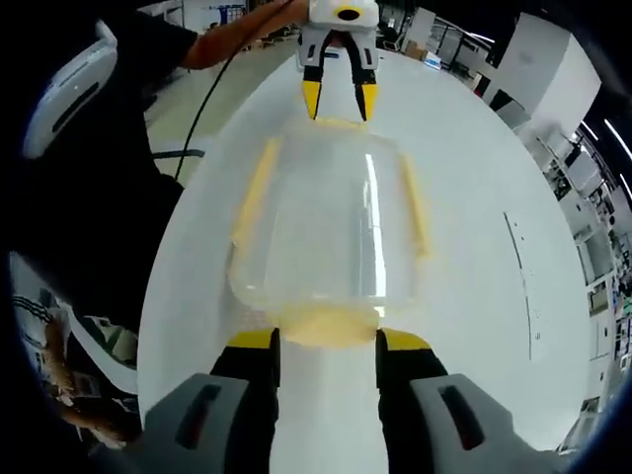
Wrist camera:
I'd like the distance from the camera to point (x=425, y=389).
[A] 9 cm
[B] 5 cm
B
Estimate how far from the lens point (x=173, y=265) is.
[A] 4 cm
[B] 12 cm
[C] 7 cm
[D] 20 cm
D
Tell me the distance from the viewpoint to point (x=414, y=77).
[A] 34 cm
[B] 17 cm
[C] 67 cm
C
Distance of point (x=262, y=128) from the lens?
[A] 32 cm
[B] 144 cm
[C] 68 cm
A
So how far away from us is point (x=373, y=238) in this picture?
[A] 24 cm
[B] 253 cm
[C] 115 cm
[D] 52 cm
A
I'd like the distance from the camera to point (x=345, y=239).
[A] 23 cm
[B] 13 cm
A
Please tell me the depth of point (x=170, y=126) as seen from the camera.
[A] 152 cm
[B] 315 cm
A
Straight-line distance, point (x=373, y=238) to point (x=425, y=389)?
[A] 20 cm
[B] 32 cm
A
